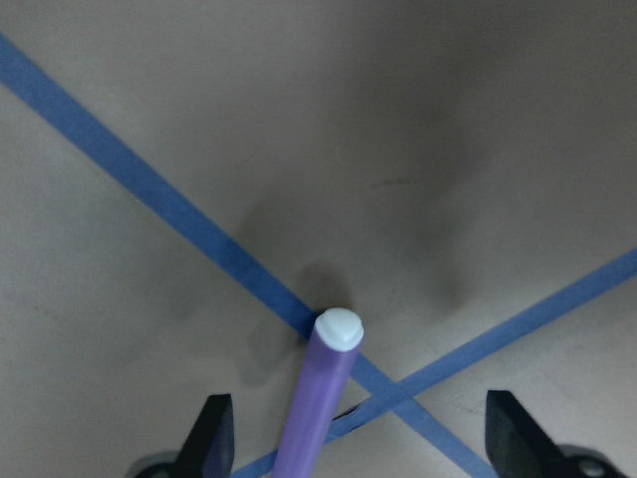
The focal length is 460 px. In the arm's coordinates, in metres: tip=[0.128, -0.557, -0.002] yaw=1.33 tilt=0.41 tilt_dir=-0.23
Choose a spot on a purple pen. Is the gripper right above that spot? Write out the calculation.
Purple pen: at (336, 334)
Going straight down, the gripper lands at: (354, 383)
Offset right in the image: about -0.007 m
Offset up in the image: about 0.035 m
Image right, in the arm's axes = (cos(yaw), sin(yaw)) = (cos(1.33), sin(1.33)) = (0.238, 0.971)
Image up, in the arm's axes = (-sin(yaw), cos(yaw)) = (-0.971, 0.238)
Move = offset right * image right + offset up * image up = -0.007 * (0.238, 0.971) + 0.035 * (-0.971, 0.238) = (-0.036, 0.002) m
New position = tip + move = (0.128, -0.557) + (-0.036, 0.002) = (0.092, -0.555) m
Distance to move = sqrt((-0.036)^2 + 0.002^2) = 0.036 m
Lined up (within 0.02 m)? 0.036 >= 0.02, so no
